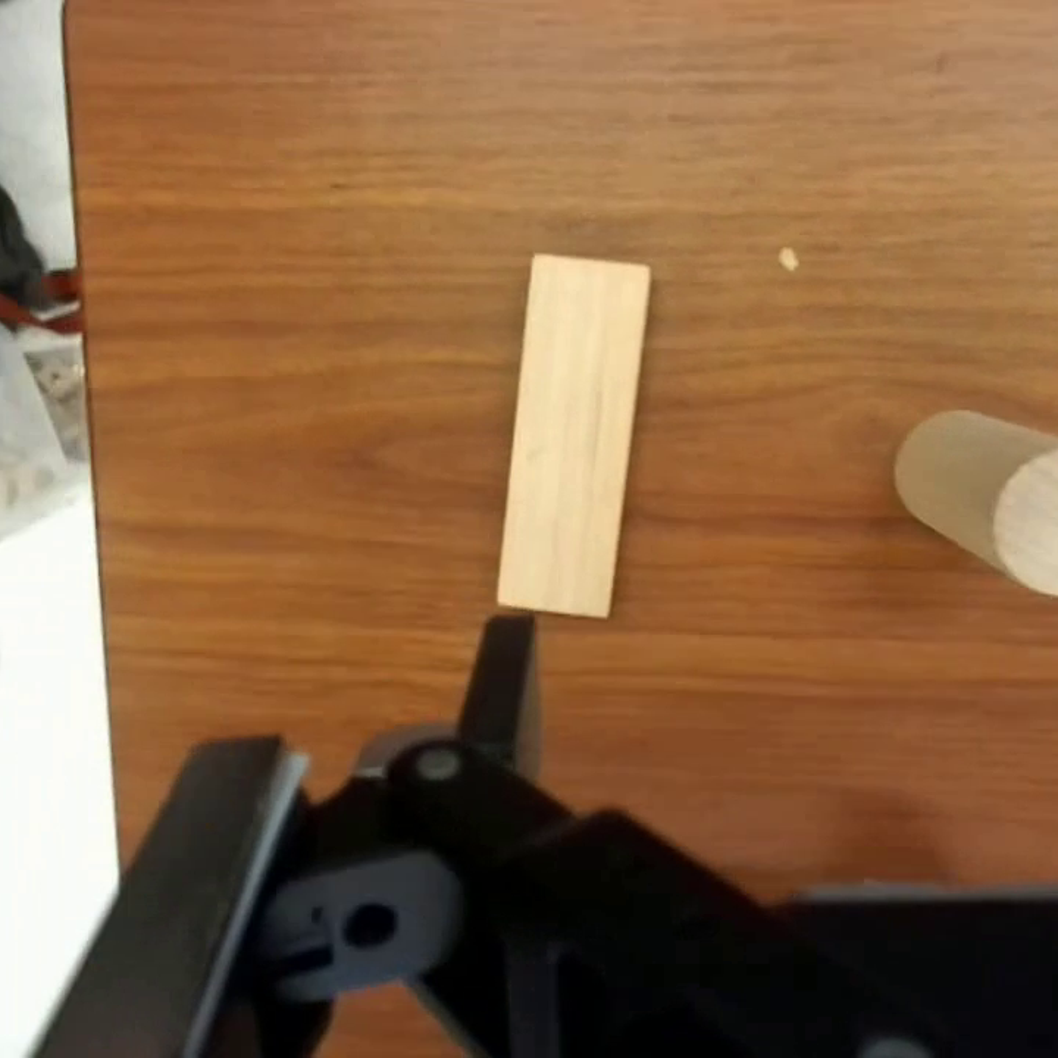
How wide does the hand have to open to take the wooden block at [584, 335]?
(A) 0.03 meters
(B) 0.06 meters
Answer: (A)
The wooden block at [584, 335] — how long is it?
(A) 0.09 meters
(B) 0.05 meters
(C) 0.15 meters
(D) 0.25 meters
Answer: (A)
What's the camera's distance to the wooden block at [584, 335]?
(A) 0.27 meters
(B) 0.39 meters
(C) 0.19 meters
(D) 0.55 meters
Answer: (A)
